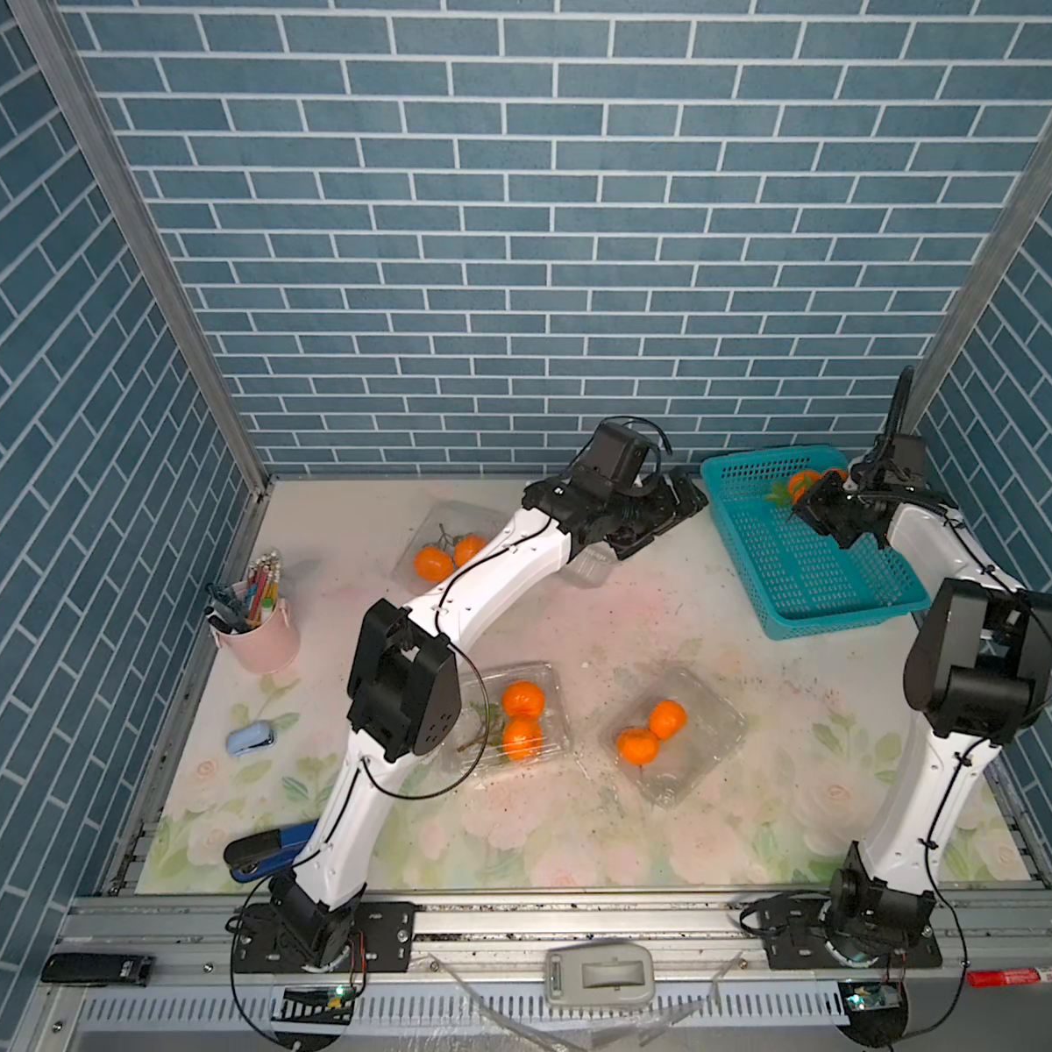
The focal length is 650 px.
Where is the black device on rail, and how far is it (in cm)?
(88, 970), 69.8 cm
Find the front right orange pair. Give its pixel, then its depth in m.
(667, 720), 0.877 m
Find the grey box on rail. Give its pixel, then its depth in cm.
(582, 974), 70.6 cm
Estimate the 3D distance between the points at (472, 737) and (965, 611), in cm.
61.8
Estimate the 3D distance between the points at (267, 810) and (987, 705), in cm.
83.0
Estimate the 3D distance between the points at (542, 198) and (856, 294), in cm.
50.0
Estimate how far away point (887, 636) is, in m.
1.02
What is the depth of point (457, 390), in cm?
112.1
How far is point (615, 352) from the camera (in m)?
1.06
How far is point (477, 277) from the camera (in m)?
0.96
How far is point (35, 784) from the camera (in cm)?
71.4
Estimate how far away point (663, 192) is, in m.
0.86
